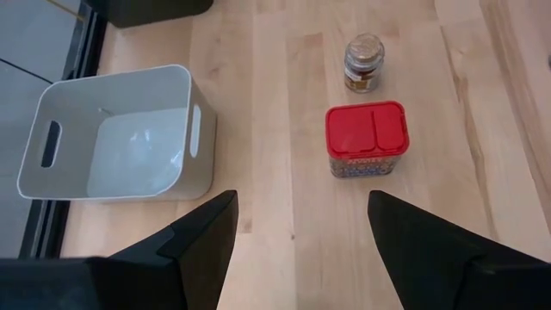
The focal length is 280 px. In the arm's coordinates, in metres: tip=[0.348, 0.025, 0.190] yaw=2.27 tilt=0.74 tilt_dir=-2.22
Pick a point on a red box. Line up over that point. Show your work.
Red box: pixel (366, 137)
Where the gripper would land: (326, 241)
Gap right in the picture ≈ 0.041 m
Gap up in the picture ≈ 0.075 m
Picture right, in the arm's axes = (cos(yaw), sin(yaw)) = (cos(2.27), sin(2.27)) = (-0.644, 0.765)
Picture up, in the arm's axes = (-sin(yaw), cos(yaw)) = (-0.765, -0.644)
Move = gap right * picture right + gap up * picture up = 0.041 * (-0.644, 0.765) + 0.075 * (-0.765, -0.644) = (-0.084, -0.017) m
New position = tip + move = (0.348, 0.025) + (-0.084, -0.017) = (0.264, 0.008) m
Distance to move = sqrt((-0.084)^2 + (-0.017)^2) = 0.086 m
Lined up before the move (within 0.02 m)? 0.086 >= 0.02, so no
